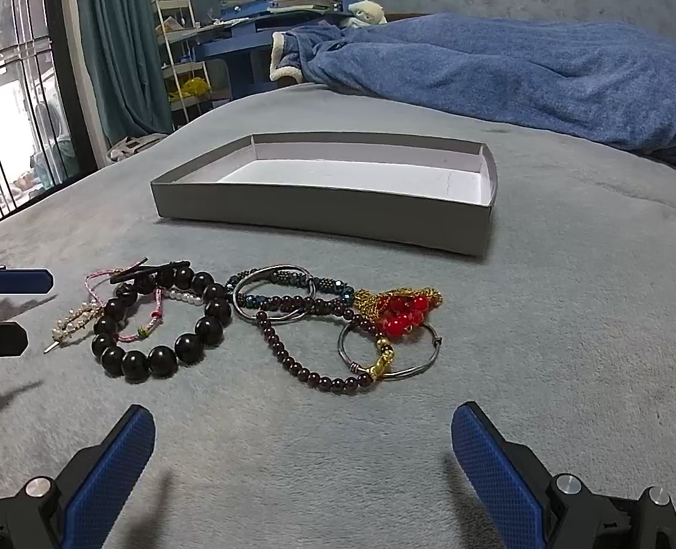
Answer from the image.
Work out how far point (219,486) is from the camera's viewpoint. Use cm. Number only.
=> 11.2
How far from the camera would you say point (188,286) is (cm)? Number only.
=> 21.5
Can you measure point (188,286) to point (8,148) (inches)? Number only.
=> 90.9
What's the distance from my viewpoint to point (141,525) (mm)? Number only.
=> 94
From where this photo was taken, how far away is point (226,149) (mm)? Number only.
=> 414
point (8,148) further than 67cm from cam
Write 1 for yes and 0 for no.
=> 1
